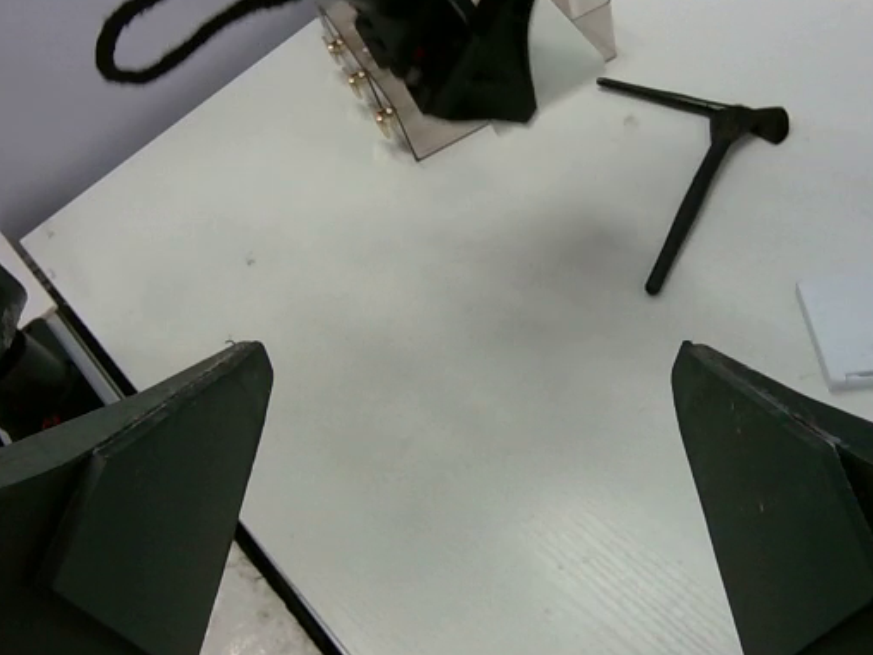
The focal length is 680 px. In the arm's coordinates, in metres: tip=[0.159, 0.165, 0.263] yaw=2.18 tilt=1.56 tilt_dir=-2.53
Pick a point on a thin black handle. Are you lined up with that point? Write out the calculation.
Thin black handle: at (688, 212)
Where the gripper would land if it went straight down: (607, 627)
Offset right in the image ≈ 0.092 m
Offset up in the image ≈ 0.265 m
Image right, in the arm's axes = (cos(yaw), sin(yaw)) = (cos(2.18), sin(2.18)) = (-0.572, 0.820)
Image up, in the arm's axes = (-sin(yaw), cos(yaw)) = (-0.820, -0.572)
Move = offset right · image right + offset up · image up = 0.092 · (-0.572, 0.820) + 0.265 · (-0.820, -0.572) = (-0.270, -0.076) m
New position = tip + move = (0.159, 0.165) + (-0.270, -0.076) = (-0.111, 0.089) m
Length of the move = √((-0.270)² + (-0.076)²) = 0.280 m
Lined up (within 0.02 m)? 0.280 ≥ 0.02, so no
